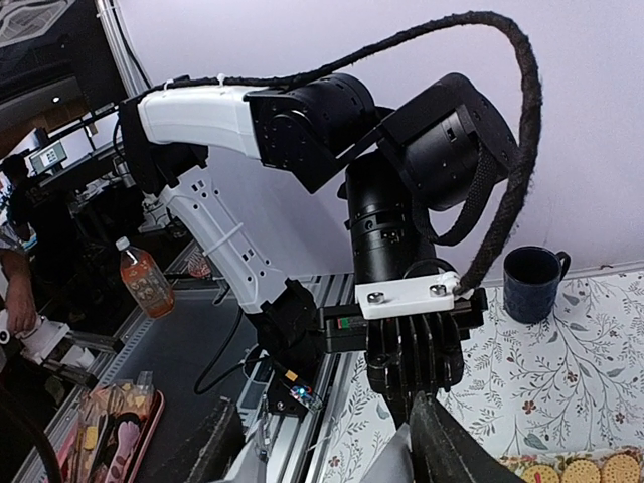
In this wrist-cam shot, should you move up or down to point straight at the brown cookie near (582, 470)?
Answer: down
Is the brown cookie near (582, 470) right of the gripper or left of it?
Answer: right
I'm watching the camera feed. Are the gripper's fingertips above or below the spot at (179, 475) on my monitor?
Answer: above
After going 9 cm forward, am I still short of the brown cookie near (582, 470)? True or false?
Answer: false
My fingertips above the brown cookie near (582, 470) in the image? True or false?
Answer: true
